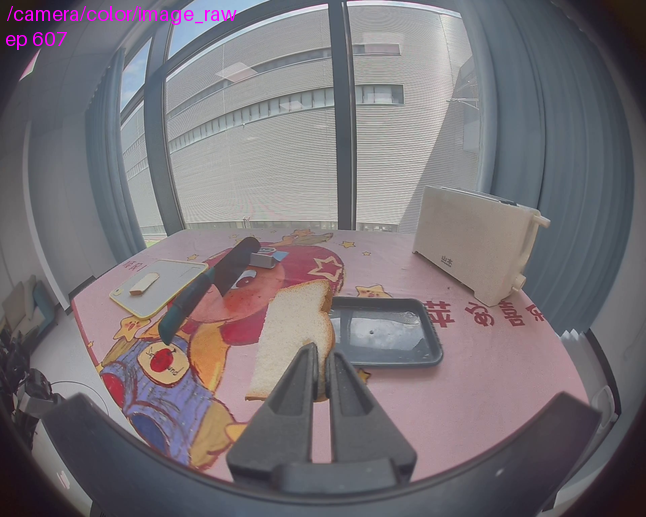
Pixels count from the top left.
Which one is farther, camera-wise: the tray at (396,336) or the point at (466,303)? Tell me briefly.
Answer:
The more distant is the point at (466,303).
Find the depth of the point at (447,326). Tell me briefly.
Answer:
Its depth is about 201 mm.
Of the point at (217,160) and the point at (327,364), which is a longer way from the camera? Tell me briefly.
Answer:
The point at (217,160) sits farther back.
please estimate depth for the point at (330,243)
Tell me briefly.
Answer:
Roughly 479 mm.
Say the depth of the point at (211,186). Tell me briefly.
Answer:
1043 mm from the camera.
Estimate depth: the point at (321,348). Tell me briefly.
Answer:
Around 84 mm.
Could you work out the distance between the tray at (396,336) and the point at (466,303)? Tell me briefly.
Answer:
Roughly 148 mm.
